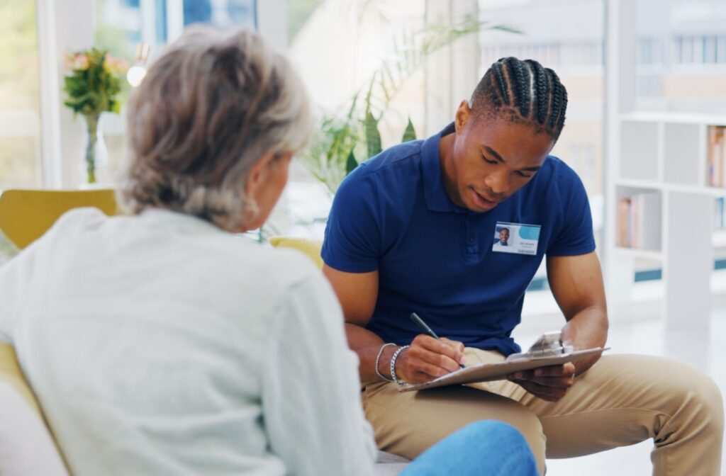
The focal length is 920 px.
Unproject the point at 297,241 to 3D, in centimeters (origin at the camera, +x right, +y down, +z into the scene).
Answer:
(-16, 1, 223)

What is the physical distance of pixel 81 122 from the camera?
420 centimetres

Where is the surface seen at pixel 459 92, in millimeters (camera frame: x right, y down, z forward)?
(477, -718, 4523)

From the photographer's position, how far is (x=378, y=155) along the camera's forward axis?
6.82 ft

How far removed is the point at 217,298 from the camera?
97 cm

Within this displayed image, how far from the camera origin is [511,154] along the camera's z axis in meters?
1.86

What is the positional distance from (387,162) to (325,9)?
2583 mm

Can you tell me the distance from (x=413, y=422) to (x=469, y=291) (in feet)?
1.14

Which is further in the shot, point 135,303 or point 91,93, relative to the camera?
point 91,93

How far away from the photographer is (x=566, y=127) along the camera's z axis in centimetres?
500

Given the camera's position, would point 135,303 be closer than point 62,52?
Yes

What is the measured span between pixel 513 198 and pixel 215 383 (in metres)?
1.22

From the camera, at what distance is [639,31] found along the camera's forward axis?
504 centimetres

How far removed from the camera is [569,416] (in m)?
1.97

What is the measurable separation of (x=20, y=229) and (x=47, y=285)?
2.52 metres

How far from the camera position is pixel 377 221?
76.7 inches

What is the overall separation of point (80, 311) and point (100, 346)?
5 cm

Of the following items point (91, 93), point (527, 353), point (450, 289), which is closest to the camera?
point (527, 353)

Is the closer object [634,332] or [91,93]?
[91,93]

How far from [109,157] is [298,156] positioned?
3.38 metres

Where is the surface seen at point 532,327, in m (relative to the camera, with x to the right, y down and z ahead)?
(0.89, 0.47, 4.84)

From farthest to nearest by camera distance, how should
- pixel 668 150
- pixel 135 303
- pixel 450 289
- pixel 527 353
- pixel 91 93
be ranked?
pixel 668 150, pixel 91 93, pixel 450 289, pixel 527 353, pixel 135 303

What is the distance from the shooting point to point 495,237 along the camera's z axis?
6.64 feet
